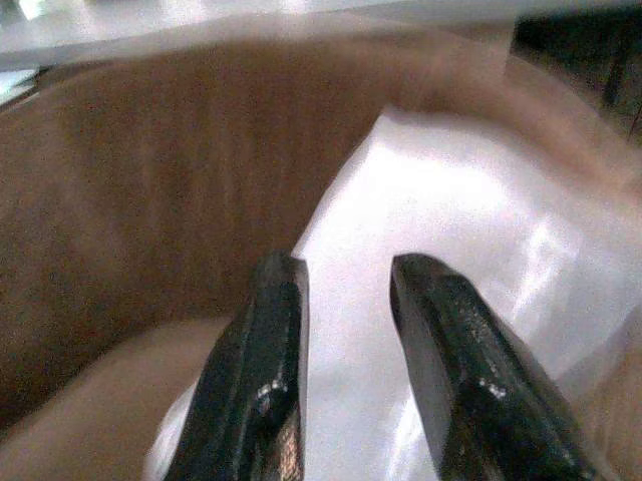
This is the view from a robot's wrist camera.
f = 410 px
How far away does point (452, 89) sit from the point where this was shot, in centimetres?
35.5 cm

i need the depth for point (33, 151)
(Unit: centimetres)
46.3 cm

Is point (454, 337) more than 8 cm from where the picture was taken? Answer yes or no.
no

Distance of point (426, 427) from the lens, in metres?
0.077 m

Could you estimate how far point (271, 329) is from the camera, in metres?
0.065 m

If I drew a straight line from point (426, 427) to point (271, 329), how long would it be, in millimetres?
37 mm

